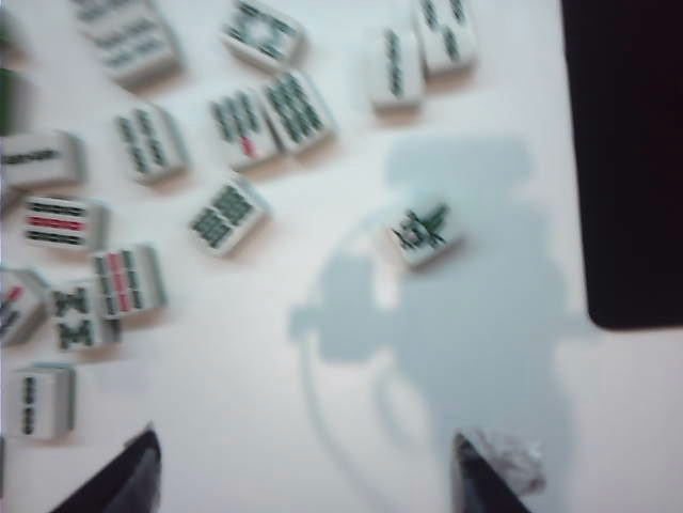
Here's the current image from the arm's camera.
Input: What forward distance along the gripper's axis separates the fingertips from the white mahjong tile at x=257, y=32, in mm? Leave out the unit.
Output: 272
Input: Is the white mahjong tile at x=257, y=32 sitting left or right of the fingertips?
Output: left
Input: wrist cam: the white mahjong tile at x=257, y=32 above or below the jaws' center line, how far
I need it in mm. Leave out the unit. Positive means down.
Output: -55
